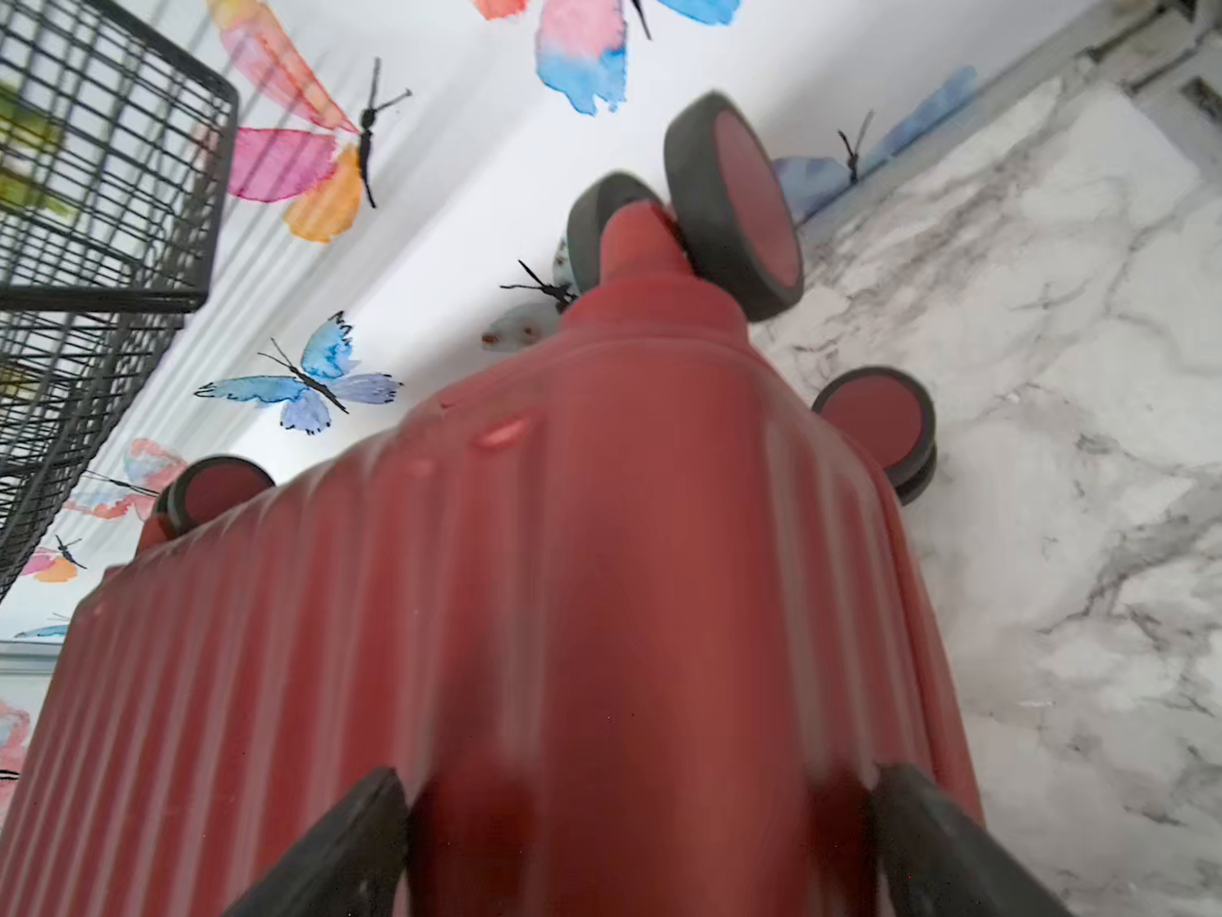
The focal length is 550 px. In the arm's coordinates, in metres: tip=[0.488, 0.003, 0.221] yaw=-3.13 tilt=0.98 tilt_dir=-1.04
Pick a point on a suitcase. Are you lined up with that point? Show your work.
Suitcase: pixel (531, 610)
Going straight down, the gripper lands at: (626, 805)
Gap right in the picture ~ -0.004 m
Gap up in the picture ~ 0.029 m
Picture right, in the arm's axes = (cos(yaw), sin(yaw)) = (cos(-3.13), sin(-3.13)) = (-1.000, -0.012)
Picture up, in the arm's axes = (-sin(yaw), cos(yaw)) = (0.012, -1.000)
Move = gap right * picture right + gap up * picture up = -0.004 * (-1.000, -0.012) + 0.029 * (0.012, -1.000) = (0.004, -0.029) m
Target = tip + move = (0.488, 0.003) + (0.004, -0.029) = (0.492, -0.026) m
Length of the move = sqrt(0.004**2 + (-0.029)**2) = 0.029 m
Lined up (within 0.02 m)? 0.029 >= 0.02, so no
